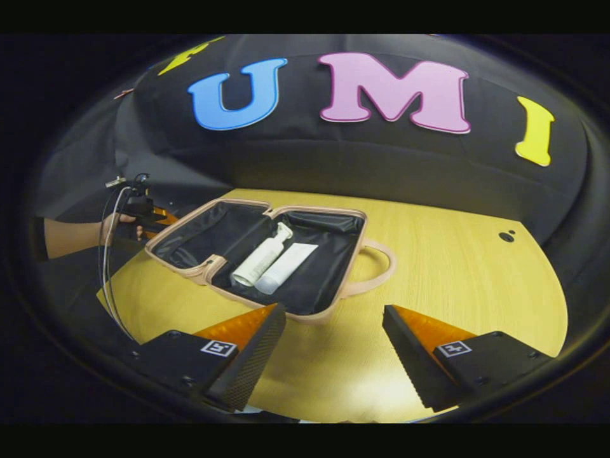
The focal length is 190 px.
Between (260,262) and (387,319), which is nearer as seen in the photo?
(387,319)

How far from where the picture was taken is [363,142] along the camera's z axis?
431mm

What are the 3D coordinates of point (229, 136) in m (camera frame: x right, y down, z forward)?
(-0.265, -0.357, 0.530)

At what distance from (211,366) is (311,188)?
620 millimetres

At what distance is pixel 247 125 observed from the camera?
1.571 feet

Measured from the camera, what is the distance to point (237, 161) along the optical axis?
0.62 metres

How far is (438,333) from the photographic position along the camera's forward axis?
72mm

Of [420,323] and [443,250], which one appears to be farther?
[443,250]

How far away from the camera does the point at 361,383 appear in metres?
0.16

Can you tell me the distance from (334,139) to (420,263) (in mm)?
403

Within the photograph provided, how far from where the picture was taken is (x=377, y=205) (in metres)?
0.56

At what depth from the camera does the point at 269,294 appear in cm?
32.3

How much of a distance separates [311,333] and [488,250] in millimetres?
531

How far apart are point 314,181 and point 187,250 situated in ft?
1.44

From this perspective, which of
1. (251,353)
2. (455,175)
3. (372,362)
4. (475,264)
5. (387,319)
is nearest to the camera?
(251,353)

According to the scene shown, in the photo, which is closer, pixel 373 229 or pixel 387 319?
pixel 387 319

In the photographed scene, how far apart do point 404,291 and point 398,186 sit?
356 millimetres

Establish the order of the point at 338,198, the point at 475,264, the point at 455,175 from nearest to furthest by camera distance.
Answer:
1. the point at 475,264
2. the point at 455,175
3. the point at 338,198

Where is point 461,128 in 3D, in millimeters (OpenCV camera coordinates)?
(363, -301, 267)

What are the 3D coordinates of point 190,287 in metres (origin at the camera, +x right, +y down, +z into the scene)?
(-0.261, 0.138, 0.349)

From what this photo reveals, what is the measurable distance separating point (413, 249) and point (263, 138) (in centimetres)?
54.1

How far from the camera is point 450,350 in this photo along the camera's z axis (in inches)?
1.91

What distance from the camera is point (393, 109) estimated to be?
1.055ft
